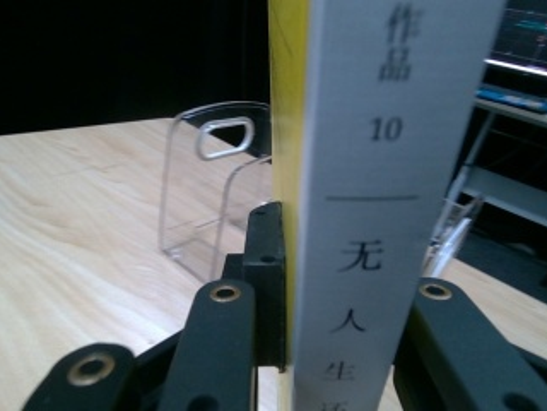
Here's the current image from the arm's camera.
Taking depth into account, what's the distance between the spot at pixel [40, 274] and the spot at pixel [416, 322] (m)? 0.351m.
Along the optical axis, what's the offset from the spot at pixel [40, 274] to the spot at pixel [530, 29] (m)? 1.333m.
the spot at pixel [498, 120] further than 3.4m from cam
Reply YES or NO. NO.
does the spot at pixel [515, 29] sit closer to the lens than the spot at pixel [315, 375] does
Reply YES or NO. NO.
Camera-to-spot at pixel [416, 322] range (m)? 0.065m.
